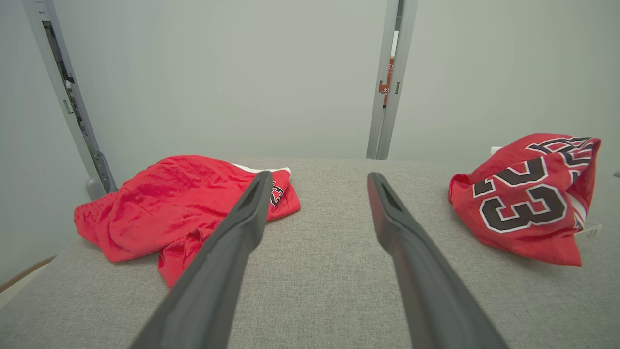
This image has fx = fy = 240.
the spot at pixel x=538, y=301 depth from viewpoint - 221 millimetres
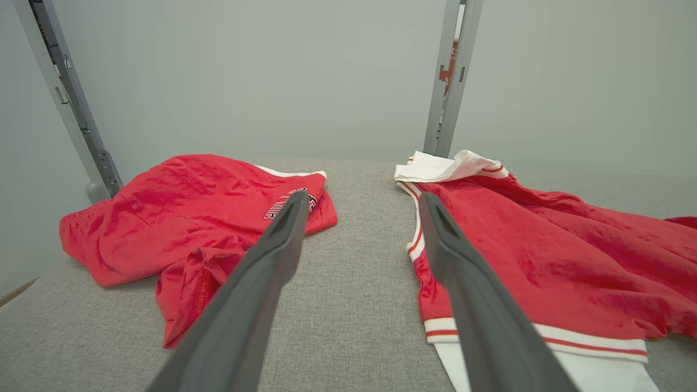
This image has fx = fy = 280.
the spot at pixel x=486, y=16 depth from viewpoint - 595 millimetres
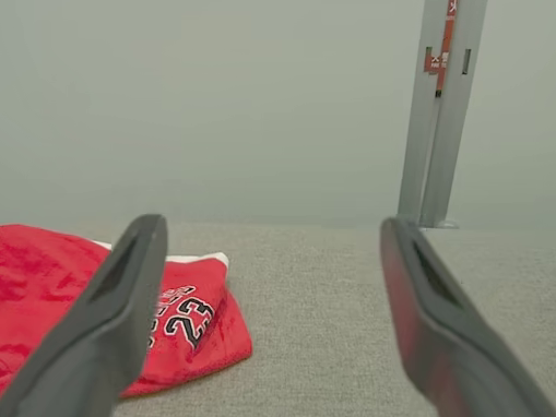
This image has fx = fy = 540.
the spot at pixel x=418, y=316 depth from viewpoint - 84 millimetres
